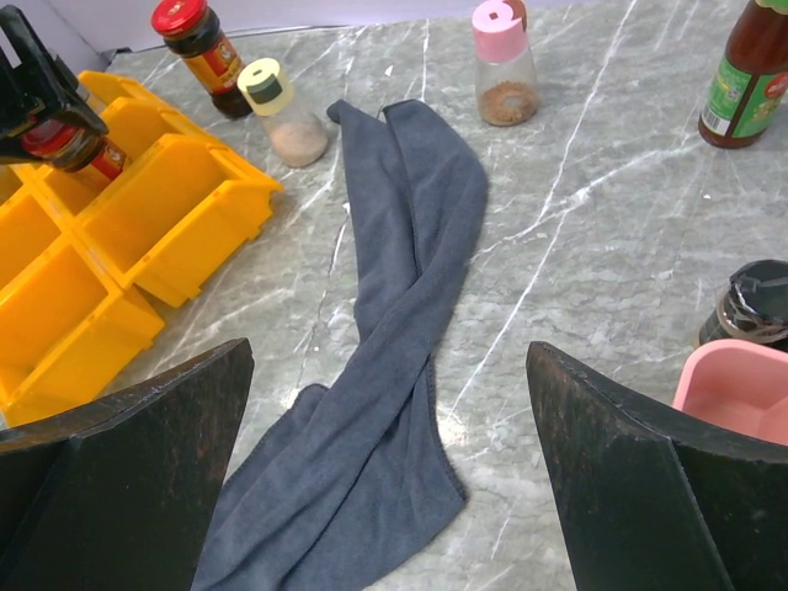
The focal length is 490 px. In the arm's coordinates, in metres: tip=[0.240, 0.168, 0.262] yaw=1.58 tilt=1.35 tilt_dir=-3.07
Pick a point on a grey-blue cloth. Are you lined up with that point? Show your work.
Grey-blue cloth: pixel (349, 486)
Spot straight below the gripper: (496, 463)
Gap right in the picture ≈ -0.113 m
Gap up in the picture ≈ -0.016 m
Picture right, in the arm's axes = (cos(yaw), sin(yaw)) = (cos(1.58), sin(1.58)) = (-0.009, 1.000)
Picture up, in the arm's axes = (-sin(yaw), cos(yaw)) = (-1.000, -0.009)
Move = gap right × picture right + gap up × picture up = -0.113 × (-0.009, 1.000) + (-0.016) × (-1.000, -0.009) = (0.017, -0.113) m
Target = tip + move = (0.240, 0.168) + (0.017, -0.113) = (0.257, 0.055) m
Length of the move = √(0.017² + (-0.113)²) = 0.114 m
Lined up (within 0.02 m)? 0.114 ≥ 0.02, so no
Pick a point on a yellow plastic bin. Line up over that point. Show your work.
Yellow plastic bin: pixel (185, 230)
Spot straight below the gripper: (496, 463)
Gap right in the picture ≈ -0.265 m
Gap up in the picture ≈ 0.206 m
Picture right, in the arm's axes = (cos(yaw), sin(yaw)) = (cos(1.58), sin(1.58)) = (-0.009, 1.000)
Picture up, in the arm's axes = (-sin(yaw), cos(yaw)) = (-1.000, -0.009)
Move = gap right × picture right + gap up × picture up = -0.265 × (-0.009, 1.000) + 0.206 × (-1.000, -0.009) = (-0.204, -0.267) m
Target = tip + move = (0.240, 0.168) + (-0.204, -0.267) = (0.036, -0.099) m
Length of the move = √((-0.204)² + (-0.267)²) = 0.336 m
Lined up before moving (within 0.02 m)? 0.336 ≥ 0.02, so no
